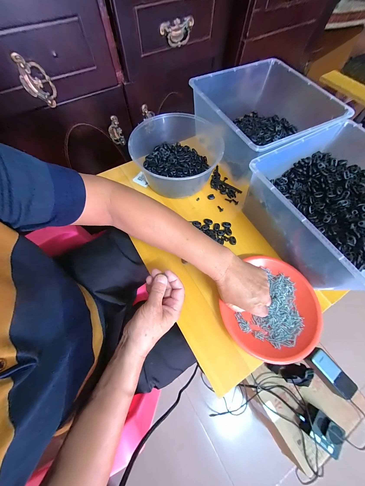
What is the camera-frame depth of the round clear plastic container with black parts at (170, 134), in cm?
47.0
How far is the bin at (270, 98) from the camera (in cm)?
50.3
